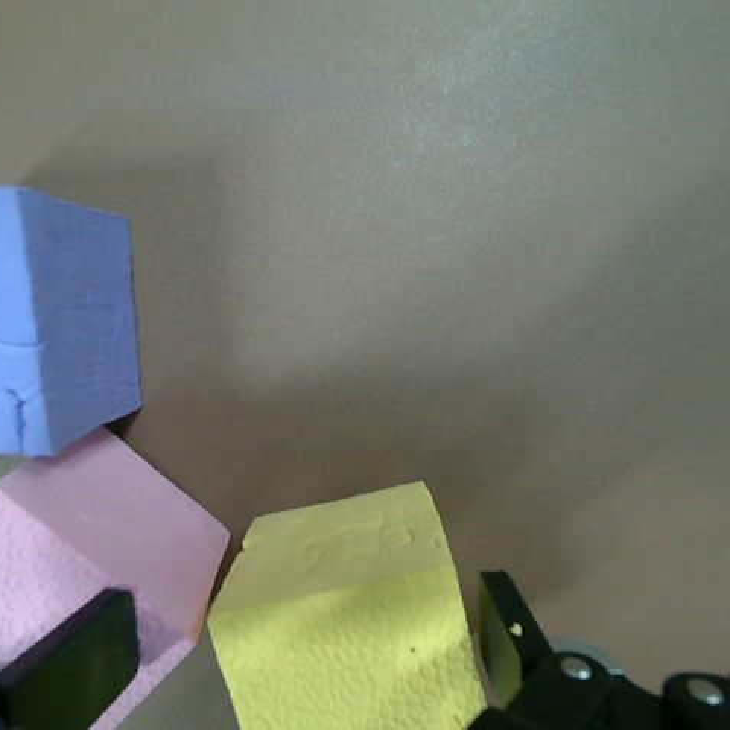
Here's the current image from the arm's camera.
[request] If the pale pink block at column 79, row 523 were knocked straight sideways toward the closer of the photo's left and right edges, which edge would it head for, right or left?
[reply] left
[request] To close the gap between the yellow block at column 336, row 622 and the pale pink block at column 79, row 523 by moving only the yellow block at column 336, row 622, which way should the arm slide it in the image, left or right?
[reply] left
